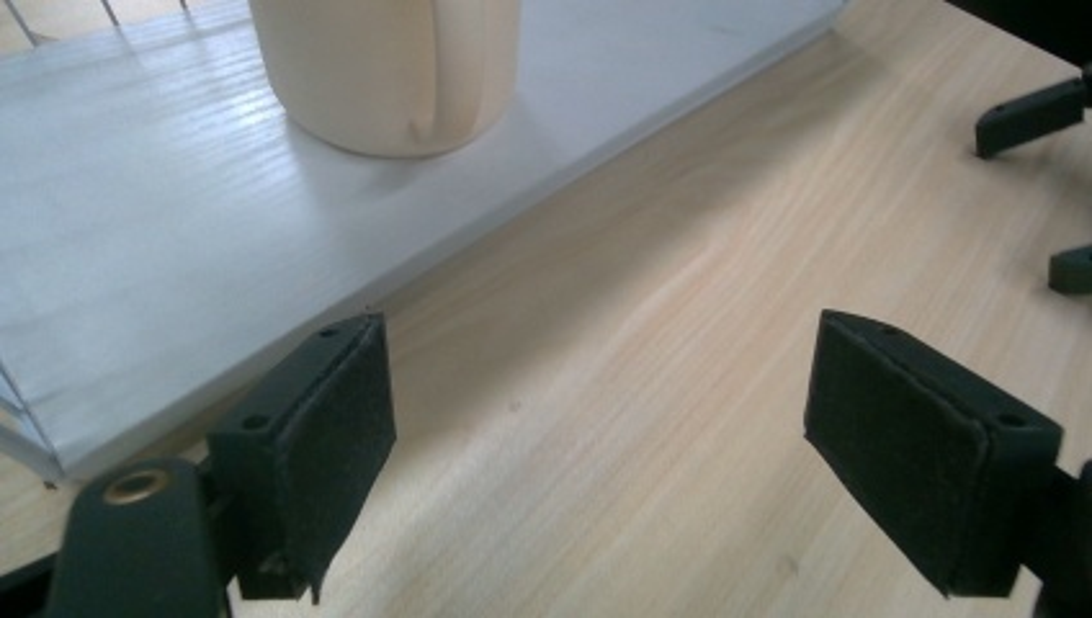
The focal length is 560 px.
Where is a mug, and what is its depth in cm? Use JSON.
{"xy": [387, 70], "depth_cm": 16.4}
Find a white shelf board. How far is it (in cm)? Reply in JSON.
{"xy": [142, 258], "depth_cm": 15.4}
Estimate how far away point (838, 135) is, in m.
0.268
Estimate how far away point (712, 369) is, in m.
0.181
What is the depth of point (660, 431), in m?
0.166
